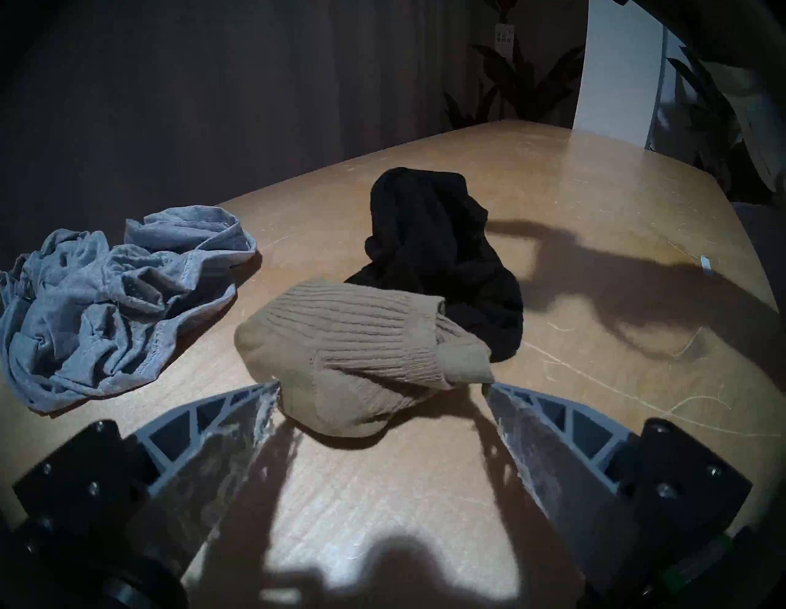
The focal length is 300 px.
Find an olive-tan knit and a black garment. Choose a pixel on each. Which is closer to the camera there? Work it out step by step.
Olive-tan knit: pixel (356, 352), depth ≈ 11.3 cm
Black garment: pixel (441, 254), depth ≈ 15.7 cm
Comparison: 11.3 < 15.7
Answer: olive-tan knit
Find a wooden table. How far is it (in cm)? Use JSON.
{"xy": [594, 204], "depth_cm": 33.5}
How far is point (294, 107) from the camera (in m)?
0.861
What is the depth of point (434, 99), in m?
1.213
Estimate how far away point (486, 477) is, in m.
0.116
